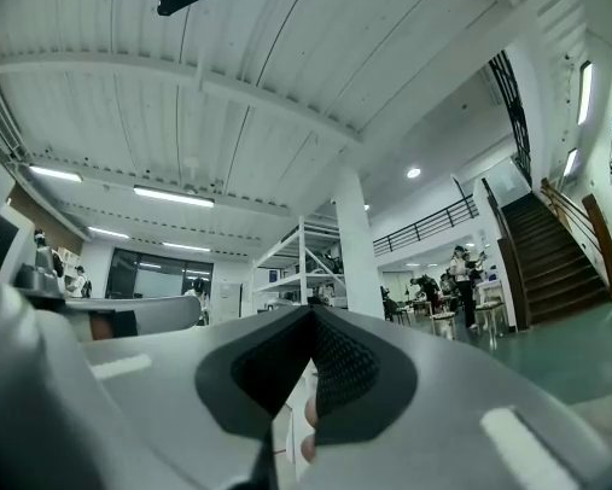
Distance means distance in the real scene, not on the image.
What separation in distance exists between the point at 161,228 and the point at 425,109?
5.71 metres

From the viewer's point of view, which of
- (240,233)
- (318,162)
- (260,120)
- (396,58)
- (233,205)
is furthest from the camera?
(240,233)

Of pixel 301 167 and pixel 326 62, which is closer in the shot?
pixel 326 62

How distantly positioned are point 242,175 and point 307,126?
1.39 metres

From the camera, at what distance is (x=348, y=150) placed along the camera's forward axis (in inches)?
79.38

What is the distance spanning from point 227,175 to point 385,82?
2363 mm

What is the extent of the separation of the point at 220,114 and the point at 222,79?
47.0cm

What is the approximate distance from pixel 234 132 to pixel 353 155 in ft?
4.66

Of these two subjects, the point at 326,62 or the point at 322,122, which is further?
the point at 322,122

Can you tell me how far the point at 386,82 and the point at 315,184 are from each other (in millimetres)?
1693

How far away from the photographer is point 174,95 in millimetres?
1225

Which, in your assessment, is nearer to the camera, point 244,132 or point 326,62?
point 326,62

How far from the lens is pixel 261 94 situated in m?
1.25

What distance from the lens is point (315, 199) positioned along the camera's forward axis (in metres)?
2.80

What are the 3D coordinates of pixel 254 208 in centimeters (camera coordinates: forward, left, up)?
(315.5, 93.4, 64.4)

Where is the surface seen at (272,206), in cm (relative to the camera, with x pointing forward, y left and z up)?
(332.3, 63.7, 70.2)

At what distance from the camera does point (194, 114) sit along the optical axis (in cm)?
146.6

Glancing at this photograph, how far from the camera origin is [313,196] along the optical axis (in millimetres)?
2828

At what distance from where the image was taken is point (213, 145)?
1.92 metres

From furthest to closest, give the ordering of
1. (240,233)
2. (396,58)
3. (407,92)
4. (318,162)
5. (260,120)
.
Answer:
(240,233), (318,162), (260,120), (407,92), (396,58)

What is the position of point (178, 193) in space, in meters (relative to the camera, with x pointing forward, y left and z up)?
(2.249, 1.837, 0.675)

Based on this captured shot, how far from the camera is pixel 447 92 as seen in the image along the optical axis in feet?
3.19

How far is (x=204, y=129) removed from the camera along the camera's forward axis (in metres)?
1.68
